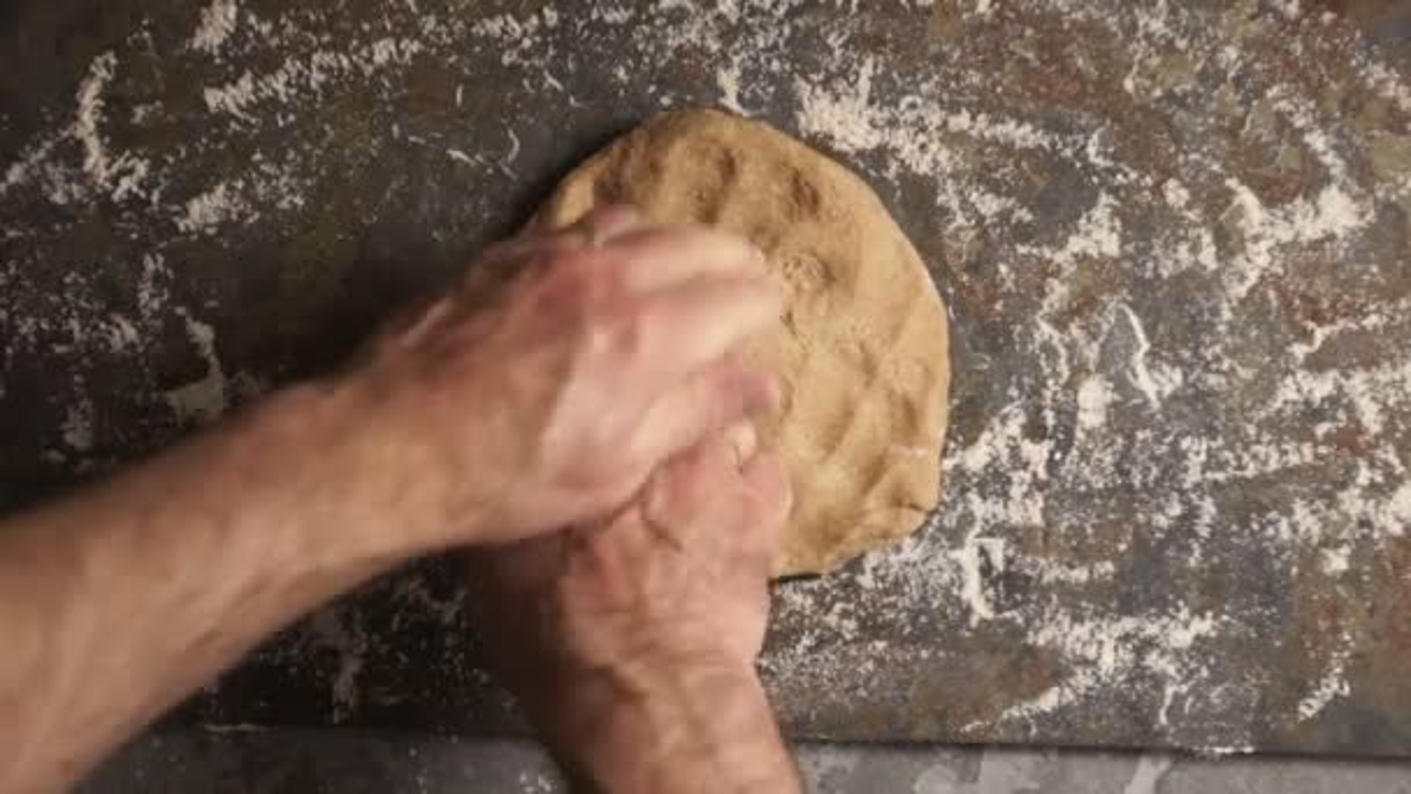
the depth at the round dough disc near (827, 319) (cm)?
103.6 cm
